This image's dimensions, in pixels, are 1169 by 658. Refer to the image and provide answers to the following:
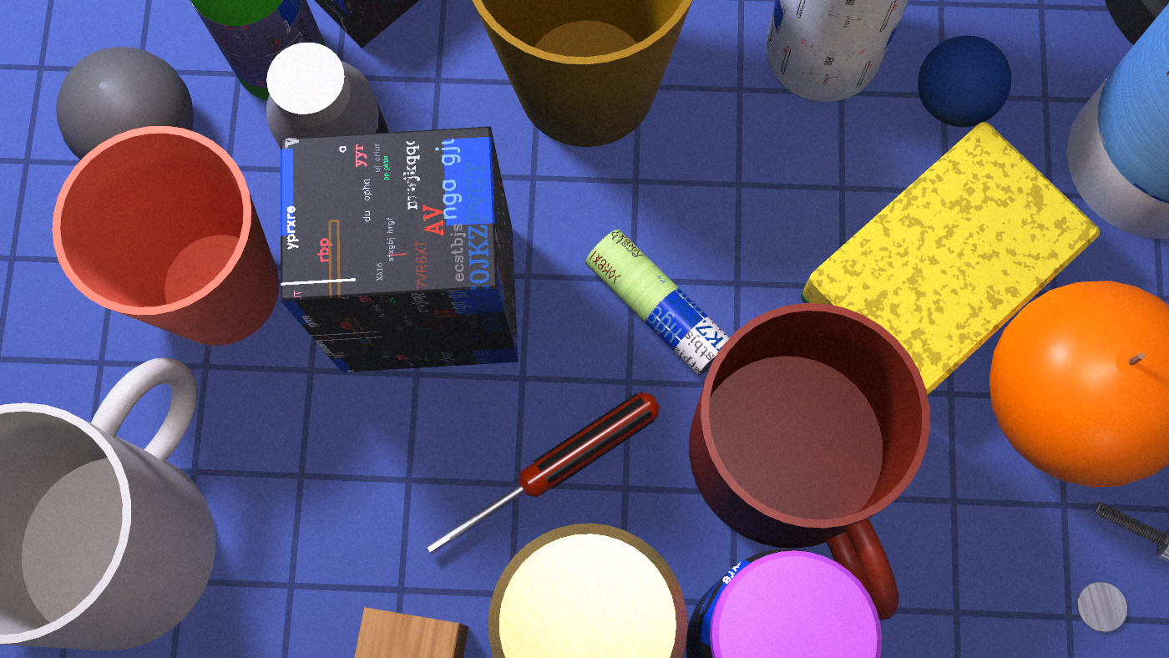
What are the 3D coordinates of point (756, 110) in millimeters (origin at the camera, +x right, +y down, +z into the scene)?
(78, -99, 624)

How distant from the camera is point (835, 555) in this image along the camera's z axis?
553mm

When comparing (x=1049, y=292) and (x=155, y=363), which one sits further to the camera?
(x=1049, y=292)

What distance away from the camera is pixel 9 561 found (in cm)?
56.3

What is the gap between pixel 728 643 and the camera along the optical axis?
447mm

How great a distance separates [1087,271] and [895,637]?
182 mm

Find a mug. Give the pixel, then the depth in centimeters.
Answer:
(85, 518), 57.9 centimeters

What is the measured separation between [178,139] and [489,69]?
16.0 cm

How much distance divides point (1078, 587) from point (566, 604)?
0.242 metres

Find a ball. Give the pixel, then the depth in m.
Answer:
(119,97), 0.571 m

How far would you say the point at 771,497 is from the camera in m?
0.577

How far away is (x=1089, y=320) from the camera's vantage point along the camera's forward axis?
52.4 cm

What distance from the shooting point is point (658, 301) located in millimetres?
581

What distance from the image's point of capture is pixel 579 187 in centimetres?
61.7

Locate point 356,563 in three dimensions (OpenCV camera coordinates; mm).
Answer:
(-96, 98, 577)

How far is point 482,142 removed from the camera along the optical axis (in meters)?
0.497

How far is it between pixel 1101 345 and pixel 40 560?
43.6cm

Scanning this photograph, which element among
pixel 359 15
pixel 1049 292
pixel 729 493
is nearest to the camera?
pixel 729 493

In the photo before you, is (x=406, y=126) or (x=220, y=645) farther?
(x=406, y=126)
